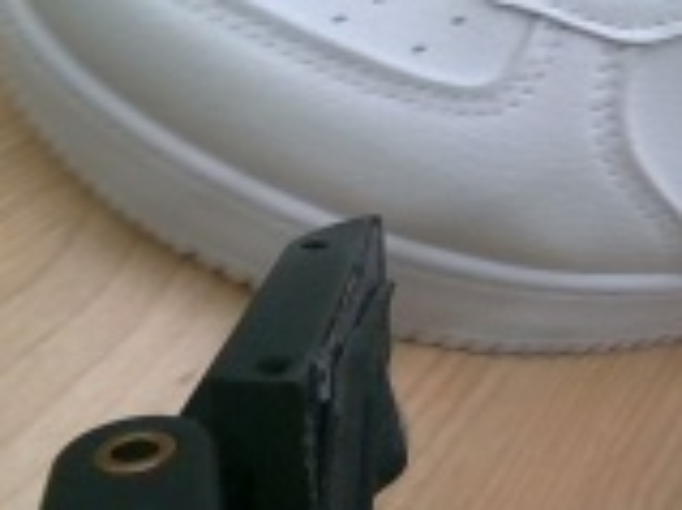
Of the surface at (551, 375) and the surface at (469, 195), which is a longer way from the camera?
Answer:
surface at (551, 375)
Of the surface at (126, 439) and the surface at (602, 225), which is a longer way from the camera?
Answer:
surface at (602, 225)
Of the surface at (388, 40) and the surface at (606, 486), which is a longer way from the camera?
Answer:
surface at (606, 486)
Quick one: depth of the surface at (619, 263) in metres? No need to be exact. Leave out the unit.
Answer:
0.16
